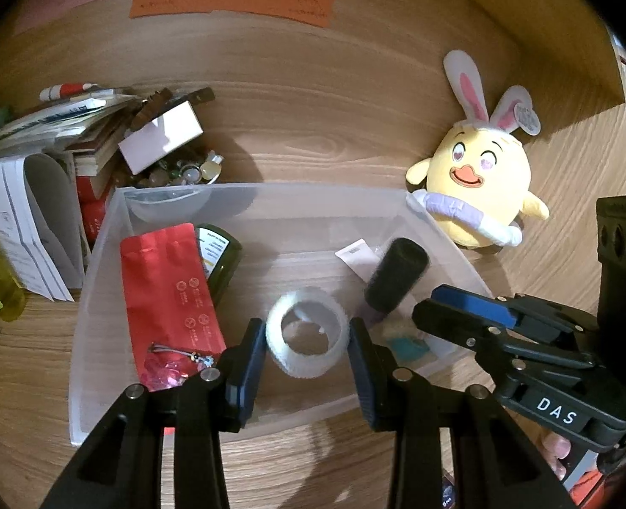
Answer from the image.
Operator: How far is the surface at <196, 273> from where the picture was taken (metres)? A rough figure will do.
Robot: Roughly 0.15 m
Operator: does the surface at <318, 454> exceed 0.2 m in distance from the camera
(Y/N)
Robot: N
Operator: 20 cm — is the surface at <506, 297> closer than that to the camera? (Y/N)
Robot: Y
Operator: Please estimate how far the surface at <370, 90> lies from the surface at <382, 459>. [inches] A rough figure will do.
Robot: Roughly 15 in
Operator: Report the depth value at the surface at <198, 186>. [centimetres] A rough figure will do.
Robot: Roughly 17 cm
